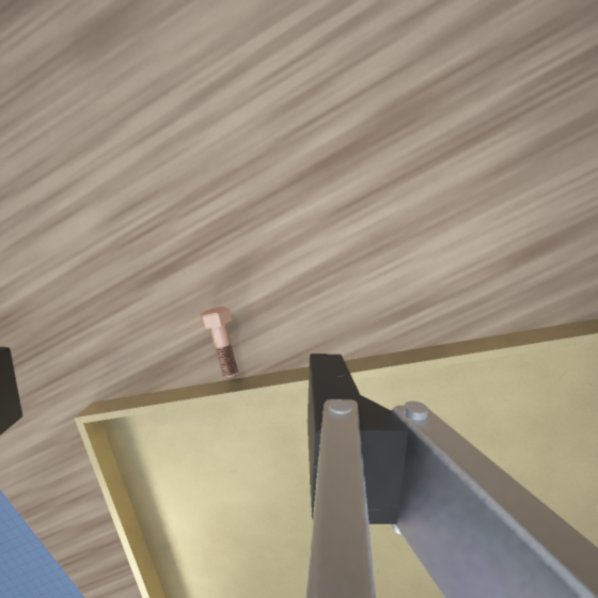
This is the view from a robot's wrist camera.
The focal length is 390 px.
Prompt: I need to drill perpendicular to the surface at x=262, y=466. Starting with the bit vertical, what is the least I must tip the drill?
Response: 0°

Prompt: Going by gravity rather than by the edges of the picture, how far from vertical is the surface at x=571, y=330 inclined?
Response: 0°

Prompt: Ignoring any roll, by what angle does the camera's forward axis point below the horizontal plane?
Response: 75°

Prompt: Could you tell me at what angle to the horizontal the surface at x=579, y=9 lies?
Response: 0°

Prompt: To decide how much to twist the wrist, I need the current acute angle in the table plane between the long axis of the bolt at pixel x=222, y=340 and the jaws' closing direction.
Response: 77°

